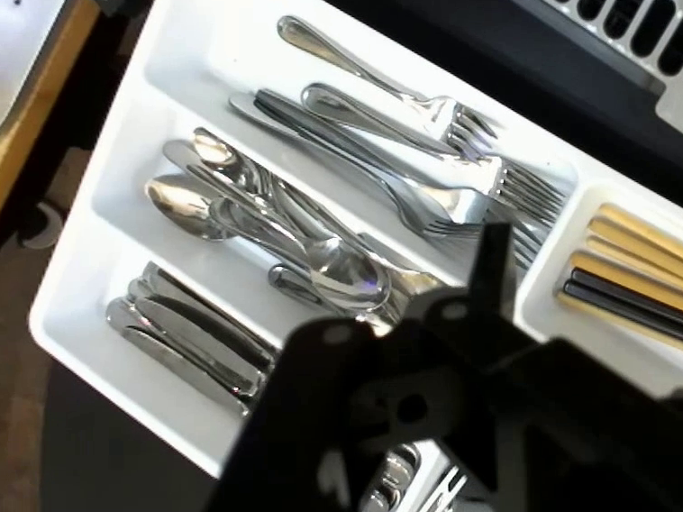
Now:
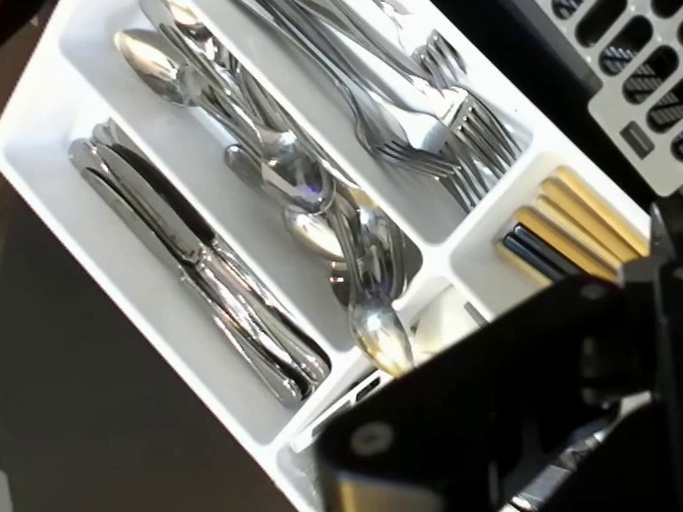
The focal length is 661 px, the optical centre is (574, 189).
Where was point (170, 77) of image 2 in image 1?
[205, 214]
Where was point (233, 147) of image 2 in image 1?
[277, 267]
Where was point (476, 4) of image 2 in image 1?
[491, 76]
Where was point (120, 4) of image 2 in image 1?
[145, 156]
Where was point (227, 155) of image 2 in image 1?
[272, 276]
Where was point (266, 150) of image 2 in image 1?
[312, 259]
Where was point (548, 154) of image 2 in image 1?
[595, 190]
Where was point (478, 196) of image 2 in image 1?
[533, 251]
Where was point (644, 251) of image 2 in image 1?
out of view
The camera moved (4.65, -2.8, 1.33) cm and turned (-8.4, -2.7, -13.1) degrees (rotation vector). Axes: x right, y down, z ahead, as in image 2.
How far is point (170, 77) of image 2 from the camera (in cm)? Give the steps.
Match in image 1: (205, 214)
Lens distortion: small
Without the rotation = (205, 214) rotated by (8.4, 2.7, 13.1) degrees = (255, 38)
Disparity in x = 255 - 170 = 85 px
Pixels from centre = 255 - 574 = -319 px
Depth = (focal length * move right - pixels from centre * move ahead) / disparity = (661 * 4.65 - (-319) * 1.33) / 85 = (3073.65 - (-424.27)) / 85 = 3497.92 / 85 = 41.2 cm
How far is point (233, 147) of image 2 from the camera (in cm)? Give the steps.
Match in image 1: (277, 267)
Lens distortion: small
Without the rotation = (277, 267) rotated by (8.4, 2.7, 13.1) degrees = (314, 106)
Disparity in x = 314 - 233 = 81 px
Pixels from centre = 314 - 574 = -260 px
Depth = (focal length * move right - pixels from centre * move ahead) / disparity = (661 * 4.65 - (-260) * 1.33) / 81 = (3073.65 - (-345.8)) / 81 = 3419.45 / 81 = 42.2 cm
